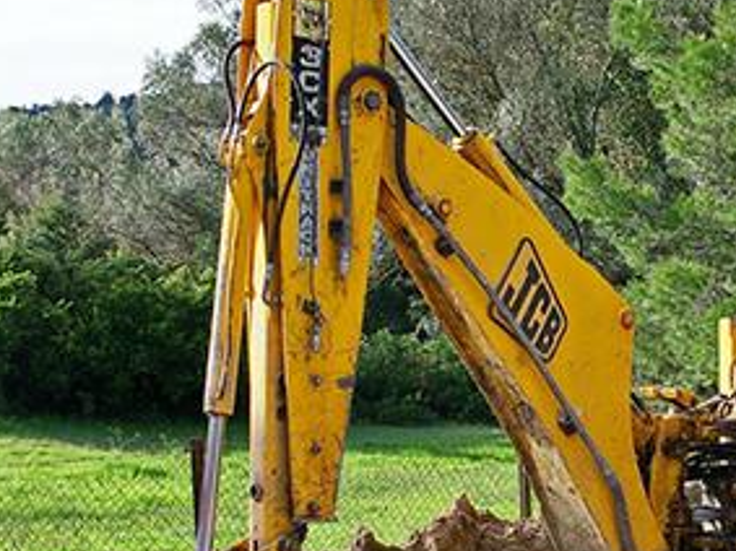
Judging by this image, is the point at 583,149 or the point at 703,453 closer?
the point at 703,453

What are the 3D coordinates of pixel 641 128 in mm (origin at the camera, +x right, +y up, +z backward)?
(4237, 2296, -30959)

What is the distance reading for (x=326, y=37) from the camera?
21.0 ft

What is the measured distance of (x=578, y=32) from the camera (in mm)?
31751

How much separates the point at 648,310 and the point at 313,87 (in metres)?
12.2

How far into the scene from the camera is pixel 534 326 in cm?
682

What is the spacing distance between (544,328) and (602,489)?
0.62 meters

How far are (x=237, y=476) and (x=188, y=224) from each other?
20.2m

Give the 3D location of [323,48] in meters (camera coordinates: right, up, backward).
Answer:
(-0.13, 0.72, -6.40)

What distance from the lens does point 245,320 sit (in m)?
6.45

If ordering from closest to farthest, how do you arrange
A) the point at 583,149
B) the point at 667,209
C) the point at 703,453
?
the point at 703,453
the point at 667,209
the point at 583,149

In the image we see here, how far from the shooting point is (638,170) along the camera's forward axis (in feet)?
88.3

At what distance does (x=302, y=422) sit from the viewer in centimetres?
622

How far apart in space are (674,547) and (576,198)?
501 inches

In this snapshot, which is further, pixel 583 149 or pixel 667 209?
pixel 583 149

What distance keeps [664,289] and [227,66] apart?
1186 centimetres

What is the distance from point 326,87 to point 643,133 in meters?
24.9

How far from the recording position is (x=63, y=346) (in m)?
26.3

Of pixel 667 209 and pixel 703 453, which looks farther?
pixel 667 209

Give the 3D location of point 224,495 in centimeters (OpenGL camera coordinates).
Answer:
(-103, -161, -1494)

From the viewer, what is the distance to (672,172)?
22976 mm

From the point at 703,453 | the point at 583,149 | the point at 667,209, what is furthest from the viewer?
the point at 583,149

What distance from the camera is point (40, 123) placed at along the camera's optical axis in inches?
2086
